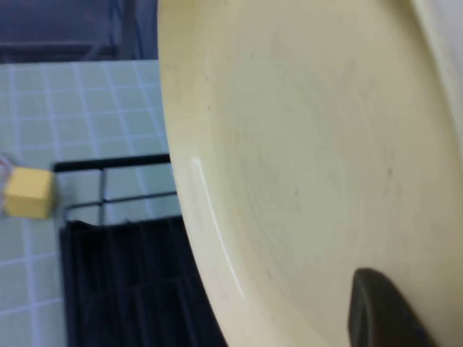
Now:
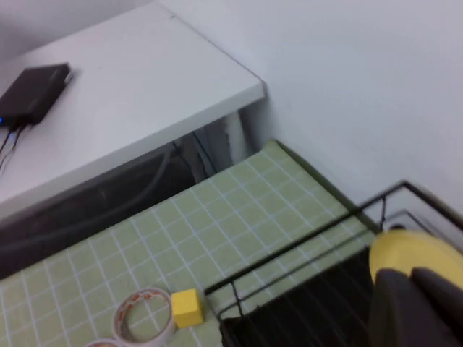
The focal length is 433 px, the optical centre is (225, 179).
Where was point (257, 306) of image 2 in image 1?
[127, 221]
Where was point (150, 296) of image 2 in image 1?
out of view
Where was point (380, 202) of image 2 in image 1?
hidden
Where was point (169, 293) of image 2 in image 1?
[15, 166]
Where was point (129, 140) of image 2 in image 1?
out of view
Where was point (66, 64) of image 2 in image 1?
out of view
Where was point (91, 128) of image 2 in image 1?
out of view
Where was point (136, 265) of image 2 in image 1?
out of view
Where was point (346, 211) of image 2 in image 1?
hidden
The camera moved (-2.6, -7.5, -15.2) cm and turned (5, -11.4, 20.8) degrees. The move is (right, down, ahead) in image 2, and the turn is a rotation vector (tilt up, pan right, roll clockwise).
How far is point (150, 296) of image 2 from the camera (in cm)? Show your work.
Same point in image 1: out of view, so can't triangulate
Estimated depth ~ 61.6 cm
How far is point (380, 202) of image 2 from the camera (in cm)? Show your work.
Same point in image 1: hidden, so can't triangulate
Estimated depth ~ 63.5 cm
